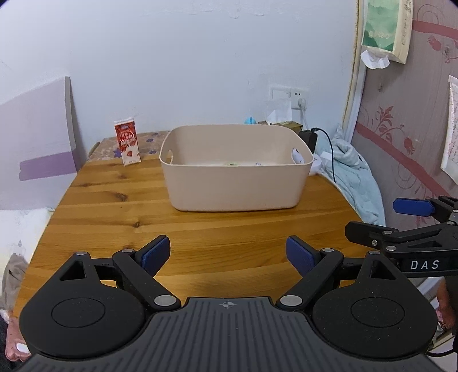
Determine which object is narrower in real life: the red carton located at 127,146 or the beige bin located at 236,172. Answer in JSON. Answer: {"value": "red carton"}
The red carton located at 127,146 is the destination. Which way should the beige bin located at 236,172 be pushed: left or right? Answer in JSON. Answer: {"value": "left"}
The red carton located at 127,146 stays put while the beige bin located at 236,172 is moved to it. Is that move closer to the camera or farther from the camera? Answer in JSON. Answer: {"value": "farther"}
